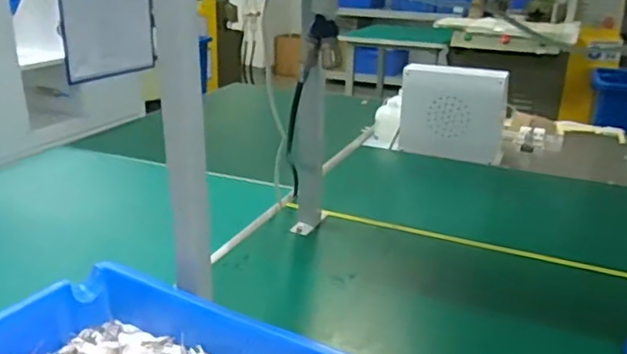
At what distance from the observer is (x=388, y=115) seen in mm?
1416

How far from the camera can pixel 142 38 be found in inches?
53.46

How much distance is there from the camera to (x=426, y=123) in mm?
1290

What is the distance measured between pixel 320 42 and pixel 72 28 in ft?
2.79

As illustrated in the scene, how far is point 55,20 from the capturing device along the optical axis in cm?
129.8

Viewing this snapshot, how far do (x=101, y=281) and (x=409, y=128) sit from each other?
82.8 cm

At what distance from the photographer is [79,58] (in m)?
1.32

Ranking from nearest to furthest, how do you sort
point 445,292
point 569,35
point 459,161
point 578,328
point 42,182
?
point 578,328
point 445,292
point 42,182
point 459,161
point 569,35

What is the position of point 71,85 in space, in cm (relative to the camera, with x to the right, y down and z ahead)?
(-55.6, -20.9, 132.4)

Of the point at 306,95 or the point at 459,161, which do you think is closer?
the point at 306,95

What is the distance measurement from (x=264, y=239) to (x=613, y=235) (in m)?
0.81

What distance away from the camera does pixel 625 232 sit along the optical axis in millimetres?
1239

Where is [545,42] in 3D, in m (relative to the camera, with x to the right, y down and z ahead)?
(1.064, -0.614, 2.643)

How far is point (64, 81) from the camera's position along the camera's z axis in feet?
4.31

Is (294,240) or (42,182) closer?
(294,240)

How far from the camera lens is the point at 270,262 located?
0.86 metres

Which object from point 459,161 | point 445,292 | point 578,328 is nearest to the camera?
point 578,328

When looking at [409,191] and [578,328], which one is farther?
[409,191]

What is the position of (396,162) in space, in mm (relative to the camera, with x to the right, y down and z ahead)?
(192, -33, 1328)

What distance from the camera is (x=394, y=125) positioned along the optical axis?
55.19 inches

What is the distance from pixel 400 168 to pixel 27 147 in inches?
31.93

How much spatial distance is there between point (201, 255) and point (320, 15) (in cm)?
30.8

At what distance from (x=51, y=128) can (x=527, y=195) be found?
3.513 feet
